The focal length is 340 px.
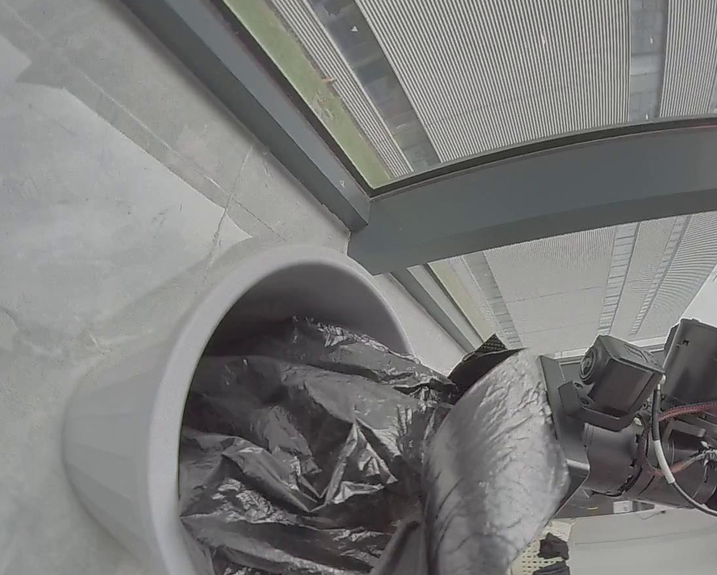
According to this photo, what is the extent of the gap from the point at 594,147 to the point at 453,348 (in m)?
0.816

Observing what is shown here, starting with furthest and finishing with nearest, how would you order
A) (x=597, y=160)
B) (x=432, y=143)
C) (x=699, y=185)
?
1. (x=432, y=143)
2. (x=597, y=160)
3. (x=699, y=185)

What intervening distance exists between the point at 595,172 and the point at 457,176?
0.252m

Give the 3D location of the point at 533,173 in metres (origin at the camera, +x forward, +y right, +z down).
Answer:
(0.529, 0.294, -0.208)

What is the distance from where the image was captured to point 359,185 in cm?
67.9

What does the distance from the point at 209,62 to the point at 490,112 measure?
432mm

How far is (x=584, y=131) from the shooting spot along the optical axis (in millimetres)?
500

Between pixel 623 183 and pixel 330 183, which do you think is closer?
pixel 623 183

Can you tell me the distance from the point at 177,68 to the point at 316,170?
10.33 inches

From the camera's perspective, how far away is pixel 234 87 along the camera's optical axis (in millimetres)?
440

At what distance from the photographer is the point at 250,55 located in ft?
1.494

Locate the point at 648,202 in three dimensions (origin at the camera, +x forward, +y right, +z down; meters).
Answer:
(0.404, 0.438, -0.153)

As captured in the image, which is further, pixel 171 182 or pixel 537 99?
pixel 537 99

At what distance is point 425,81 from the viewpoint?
0.495 meters

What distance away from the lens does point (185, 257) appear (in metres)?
0.380

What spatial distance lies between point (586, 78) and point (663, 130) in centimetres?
18.2

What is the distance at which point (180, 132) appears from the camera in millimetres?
397

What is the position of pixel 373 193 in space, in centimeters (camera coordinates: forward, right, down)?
(70.7, 2.7, -19.5)

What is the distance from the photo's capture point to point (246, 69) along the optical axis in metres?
0.445

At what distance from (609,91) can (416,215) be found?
407 mm

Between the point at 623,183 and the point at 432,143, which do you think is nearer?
the point at 623,183

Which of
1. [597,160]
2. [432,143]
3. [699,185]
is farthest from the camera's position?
[432,143]

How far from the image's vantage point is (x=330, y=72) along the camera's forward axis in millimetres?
501
